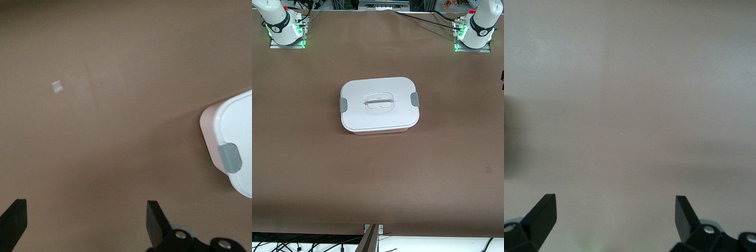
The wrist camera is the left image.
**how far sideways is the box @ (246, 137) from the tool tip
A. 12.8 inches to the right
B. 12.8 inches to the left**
A

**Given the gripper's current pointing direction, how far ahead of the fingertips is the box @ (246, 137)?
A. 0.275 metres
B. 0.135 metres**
A

